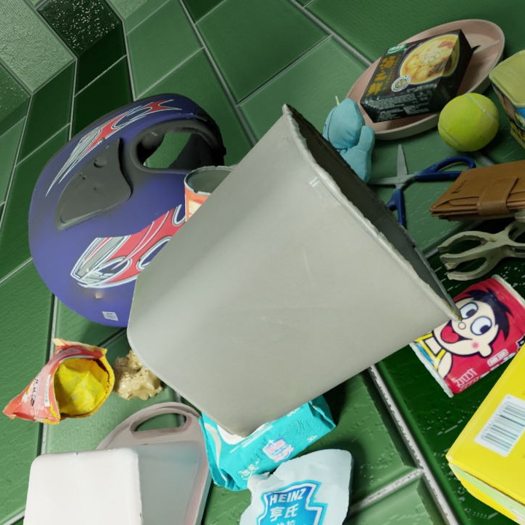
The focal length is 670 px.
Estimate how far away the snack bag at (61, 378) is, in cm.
88.3
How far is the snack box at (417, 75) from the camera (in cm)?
86.6
